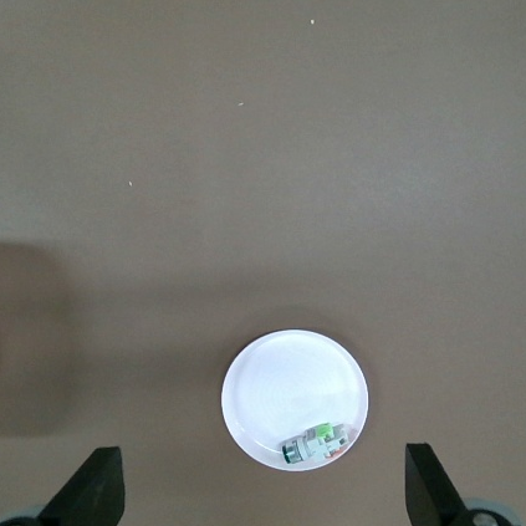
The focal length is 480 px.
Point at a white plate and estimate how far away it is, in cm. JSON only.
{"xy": [280, 383], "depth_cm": 61.4}
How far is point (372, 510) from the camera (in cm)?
63.4
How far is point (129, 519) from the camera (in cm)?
64.1
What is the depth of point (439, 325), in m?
0.605
